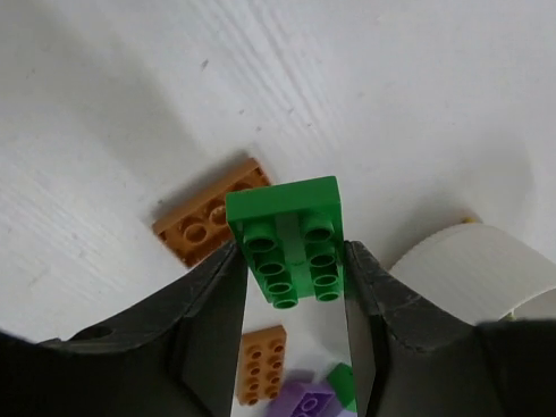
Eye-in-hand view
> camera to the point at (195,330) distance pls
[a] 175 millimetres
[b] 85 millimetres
b
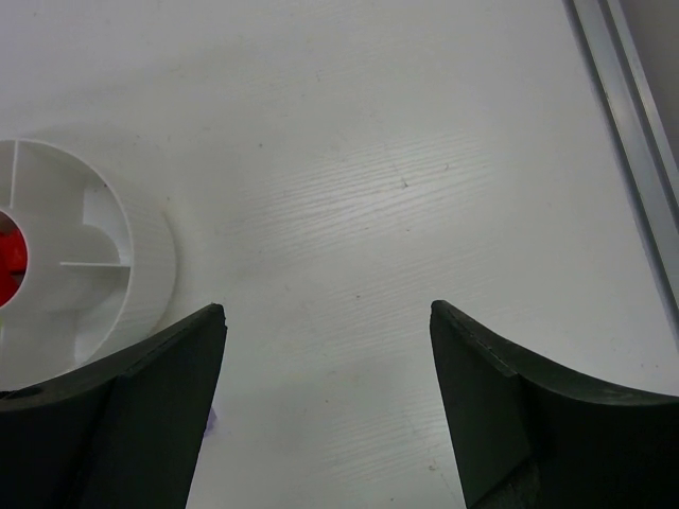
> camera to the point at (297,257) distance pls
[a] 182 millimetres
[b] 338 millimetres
b
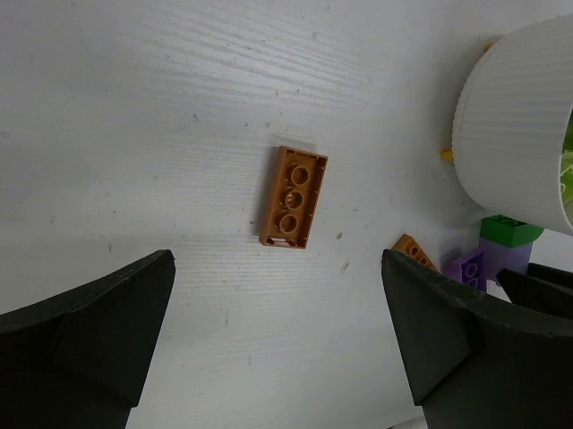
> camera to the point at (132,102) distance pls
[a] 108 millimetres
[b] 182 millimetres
b
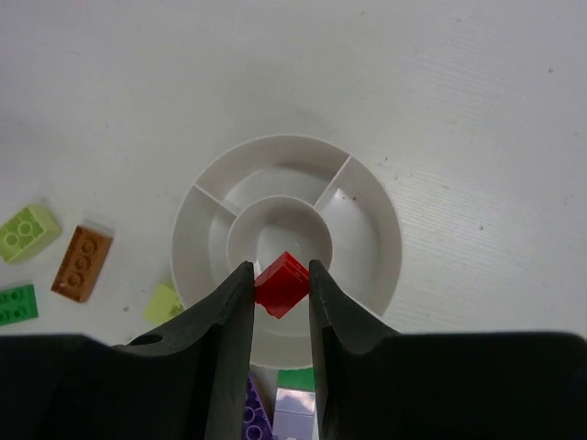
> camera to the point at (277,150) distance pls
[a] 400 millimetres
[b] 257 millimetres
b
